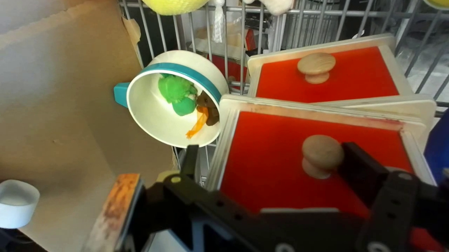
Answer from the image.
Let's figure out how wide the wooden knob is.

2.2 cm

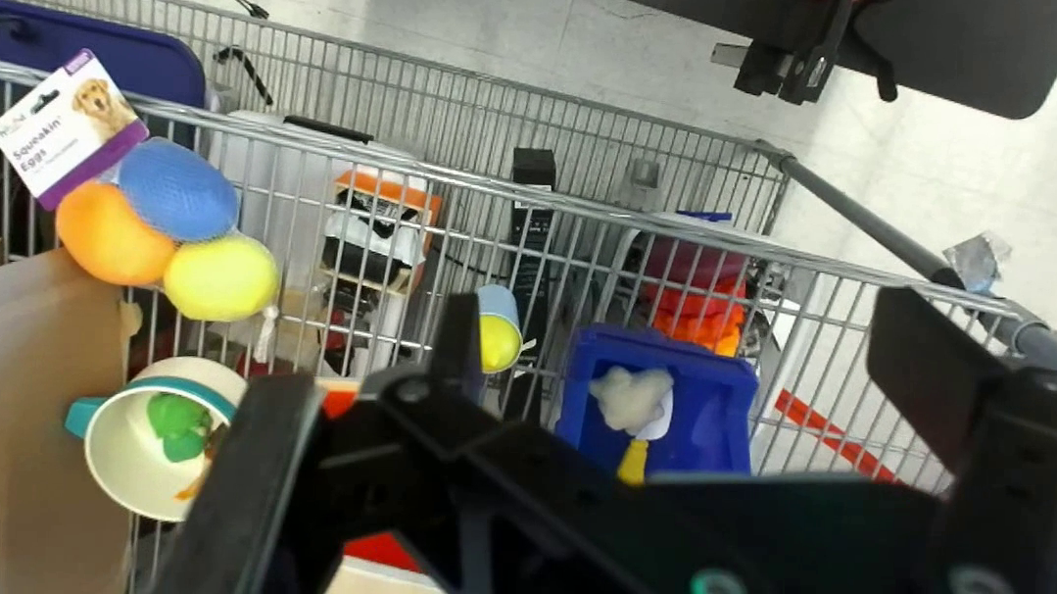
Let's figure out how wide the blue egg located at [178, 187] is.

5.9 cm

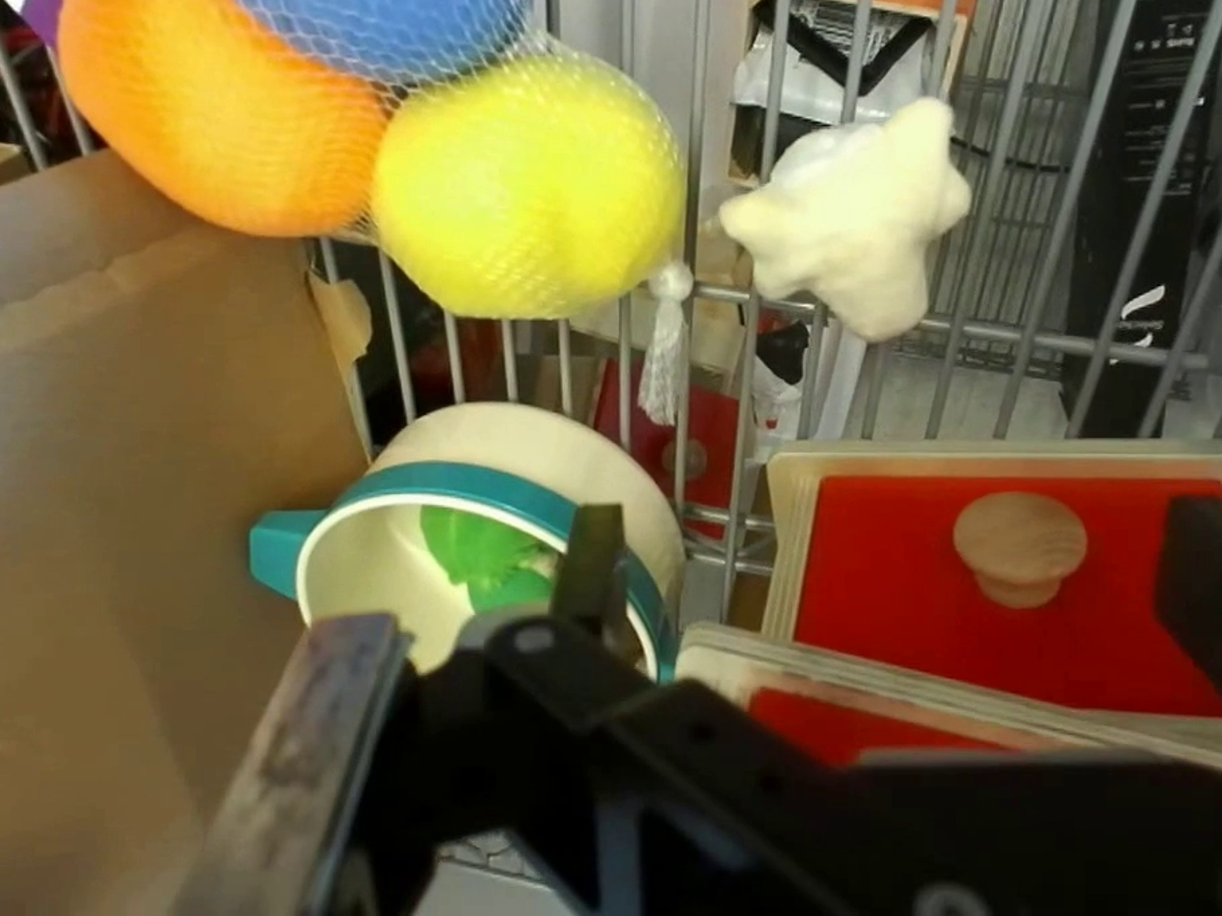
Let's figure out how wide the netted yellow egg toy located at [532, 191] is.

7.9 cm

